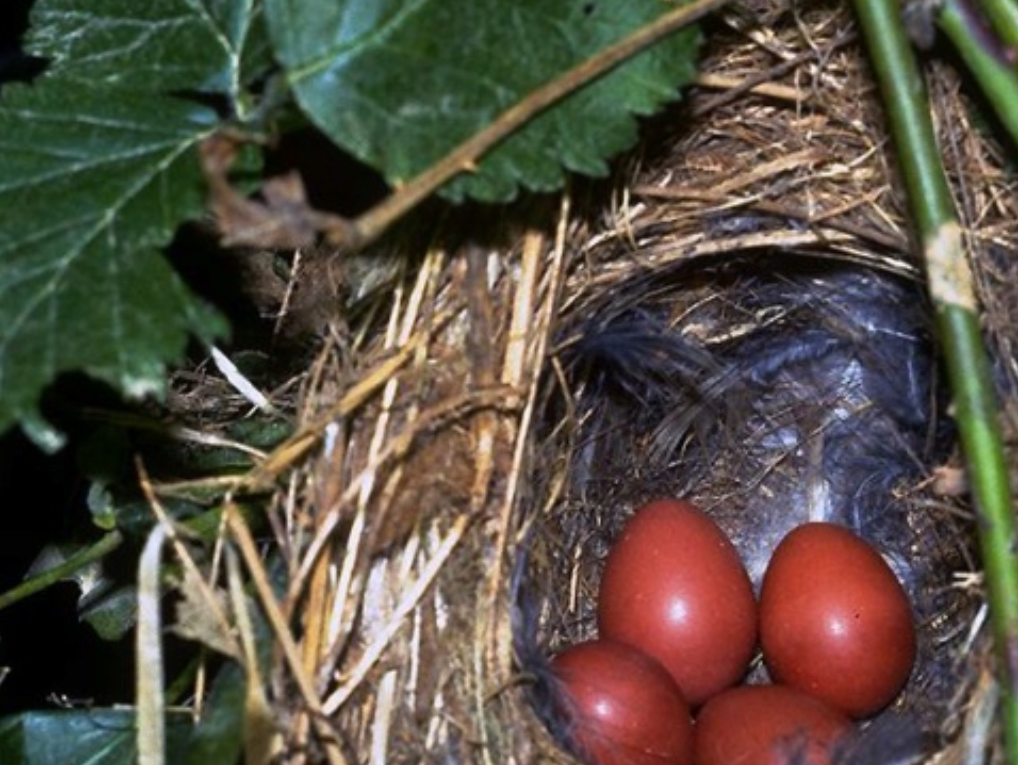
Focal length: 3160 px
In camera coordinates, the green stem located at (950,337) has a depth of 23.9 cm.
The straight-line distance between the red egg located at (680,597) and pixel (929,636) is 3.0 cm.
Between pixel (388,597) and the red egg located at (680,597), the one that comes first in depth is pixel (388,597).
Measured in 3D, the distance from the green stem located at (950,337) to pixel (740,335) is 7.9 cm.
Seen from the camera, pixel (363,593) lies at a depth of 25.4 cm.
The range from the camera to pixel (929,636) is 32.7 cm.
